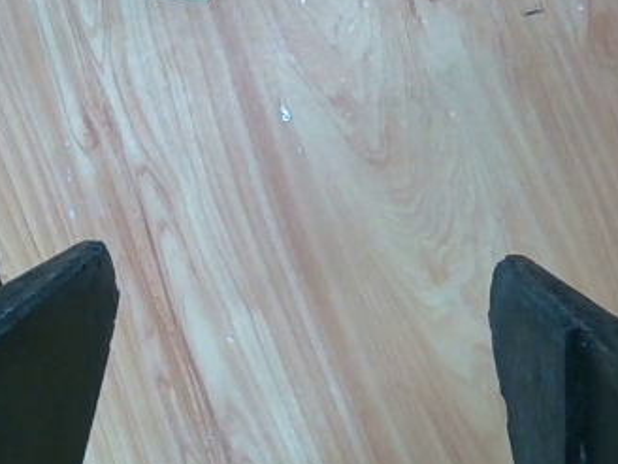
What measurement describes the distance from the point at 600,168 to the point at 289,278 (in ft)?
0.41

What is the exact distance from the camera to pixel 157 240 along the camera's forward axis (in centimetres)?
32.9

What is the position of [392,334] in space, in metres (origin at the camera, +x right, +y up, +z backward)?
(0.032, -0.039, -0.311)

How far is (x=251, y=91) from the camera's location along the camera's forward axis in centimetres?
32.1

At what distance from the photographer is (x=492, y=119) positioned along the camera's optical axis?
0.994 ft

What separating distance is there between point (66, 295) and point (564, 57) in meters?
0.23

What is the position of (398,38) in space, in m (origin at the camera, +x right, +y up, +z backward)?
(0.035, 0.075, -0.310)

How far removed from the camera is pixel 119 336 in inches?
13.10

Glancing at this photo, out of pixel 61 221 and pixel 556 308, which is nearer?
pixel 556 308

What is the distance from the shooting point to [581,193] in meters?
0.30

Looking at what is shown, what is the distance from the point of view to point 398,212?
0.31 meters

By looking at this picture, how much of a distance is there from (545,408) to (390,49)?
22.1cm

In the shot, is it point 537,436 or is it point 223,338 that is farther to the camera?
point 223,338

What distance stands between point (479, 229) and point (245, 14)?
126 millimetres

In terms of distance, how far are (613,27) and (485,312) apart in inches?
4.60

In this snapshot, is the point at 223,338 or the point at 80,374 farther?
the point at 223,338

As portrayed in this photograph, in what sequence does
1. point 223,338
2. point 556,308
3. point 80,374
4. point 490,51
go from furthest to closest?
point 223,338 → point 490,51 → point 80,374 → point 556,308

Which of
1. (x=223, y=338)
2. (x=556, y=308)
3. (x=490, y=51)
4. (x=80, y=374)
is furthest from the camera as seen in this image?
(x=223, y=338)

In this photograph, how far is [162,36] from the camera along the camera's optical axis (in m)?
0.33

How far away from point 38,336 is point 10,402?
0.01 m

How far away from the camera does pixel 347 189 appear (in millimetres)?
314

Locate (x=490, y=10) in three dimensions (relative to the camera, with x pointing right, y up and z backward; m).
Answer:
(0.070, 0.085, -0.303)

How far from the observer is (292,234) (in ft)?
1.04
